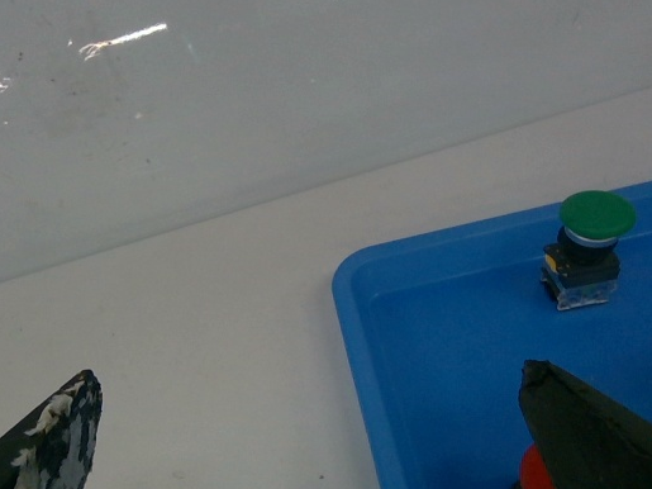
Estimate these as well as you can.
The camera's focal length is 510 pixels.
Prompt: Check whether the green button seen at (596, 214) sits less than 10cm away from the jaw tips. Return a boolean.
Response: False

